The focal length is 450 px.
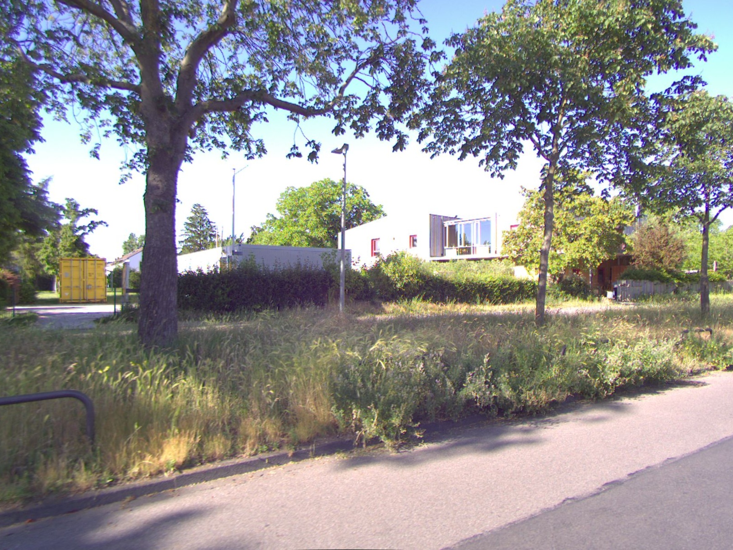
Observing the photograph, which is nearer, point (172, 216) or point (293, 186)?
point (172, 216)

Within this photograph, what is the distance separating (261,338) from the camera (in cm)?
654

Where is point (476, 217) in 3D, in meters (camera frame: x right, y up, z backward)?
(10.30, 5.17, -42.77)

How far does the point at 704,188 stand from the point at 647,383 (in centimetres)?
1144

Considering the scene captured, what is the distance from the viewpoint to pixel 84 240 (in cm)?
4617

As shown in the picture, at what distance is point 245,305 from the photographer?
15.8m

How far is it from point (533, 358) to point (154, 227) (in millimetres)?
5623

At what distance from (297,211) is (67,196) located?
2691cm

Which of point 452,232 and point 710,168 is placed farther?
point 452,232

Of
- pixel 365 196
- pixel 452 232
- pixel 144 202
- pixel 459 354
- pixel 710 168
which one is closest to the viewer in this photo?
pixel 459 354

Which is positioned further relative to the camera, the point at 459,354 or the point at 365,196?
the point at 365,196

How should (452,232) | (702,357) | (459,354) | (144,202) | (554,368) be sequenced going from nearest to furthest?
1. (459,354)
2. (144,202)
3. (554,368)
4. (702,357)
5. (452,232)

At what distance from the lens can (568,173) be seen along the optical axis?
1264 cm

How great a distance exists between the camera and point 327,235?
62947 millimetres

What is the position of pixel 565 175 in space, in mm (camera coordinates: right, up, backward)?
(5360, 2584, -12431)

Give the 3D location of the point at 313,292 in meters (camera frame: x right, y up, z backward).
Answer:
(-2.09, -0.66, -17.40)

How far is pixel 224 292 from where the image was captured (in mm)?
15784

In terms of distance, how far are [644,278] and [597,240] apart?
839 cm

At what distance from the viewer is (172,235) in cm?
649

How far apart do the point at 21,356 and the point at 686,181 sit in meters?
17.4

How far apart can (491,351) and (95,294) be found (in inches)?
1073

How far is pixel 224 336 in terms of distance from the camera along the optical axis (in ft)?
21.6

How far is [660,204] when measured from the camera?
15307mm
